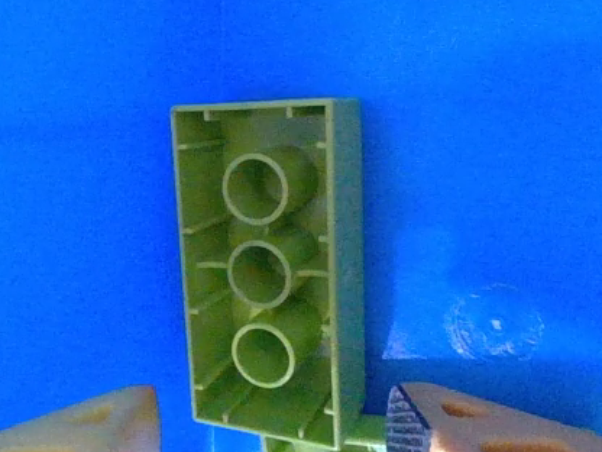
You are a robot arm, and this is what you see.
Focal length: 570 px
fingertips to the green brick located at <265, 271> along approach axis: 3.3 centimetres
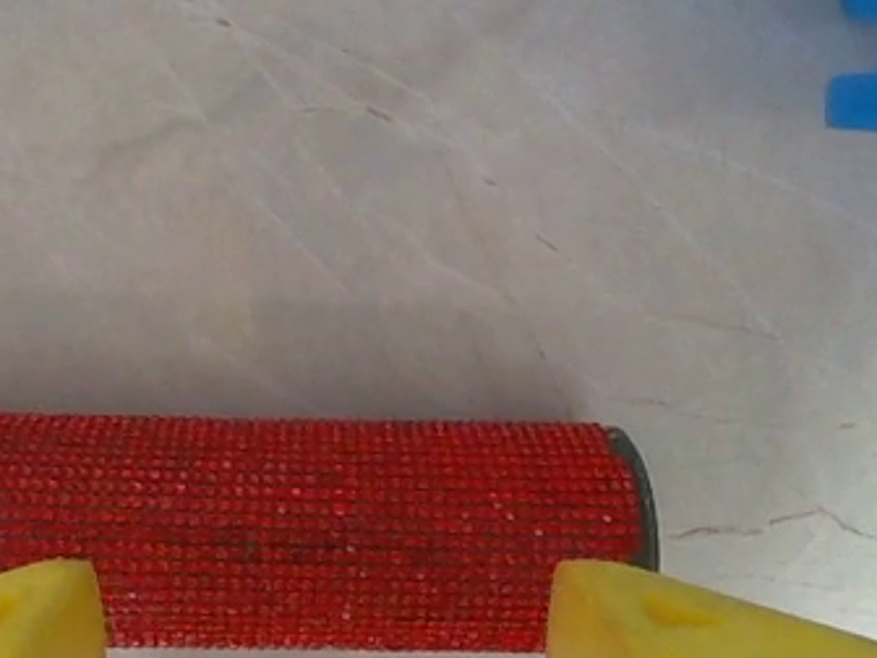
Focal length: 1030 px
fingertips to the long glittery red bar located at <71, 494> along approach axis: 6.1 centimetres
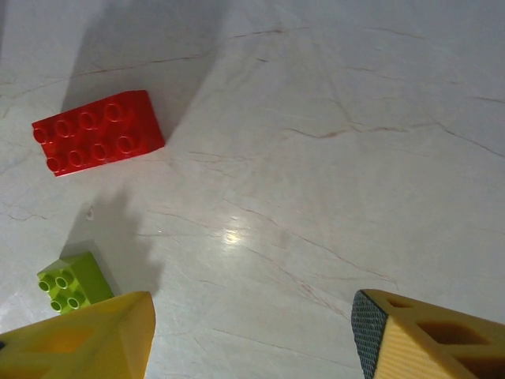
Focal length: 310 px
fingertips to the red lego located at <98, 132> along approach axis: 8.6 centimetres
